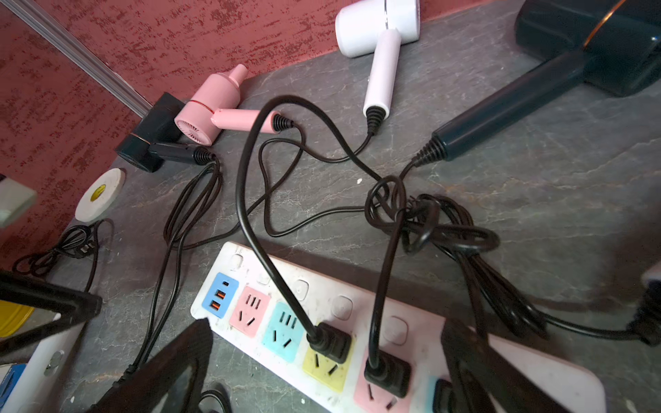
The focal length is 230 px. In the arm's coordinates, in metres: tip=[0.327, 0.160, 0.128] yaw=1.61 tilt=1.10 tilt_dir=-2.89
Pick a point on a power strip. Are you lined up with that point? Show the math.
Power strip: pixel (324, 286)
Where the gripper would land if lowered vertically: (375, 350)
Offset right in the image ≈ -0.038 m
Offset up in the image ≈ 0.044 m
Image right, in the arm's axes = (cos(yaw), sin(yaw)) = (cos(1.61), sin(1.61)) = (-0.039, 0.999)
Image up, in the arm's axes = (-sin(yaw), cos(yaw)) = (-0.999, -0.039)
Move = offset right × image right + offset up × image up = -0.038 × (-0.039, 0.999) + 0.044 × (-0.999, -0.039) = (-0.042, -0.040) m
New position = tip + move = (0.327, 0.160) + (-0.042, -0.040) = (0.285, 0.120) m
Length of the move = √((-0.042)² + (-0.040)²) = 0.058 m
Lined up (within 0.02 m)? 0.058 ≥ 0.02, so no
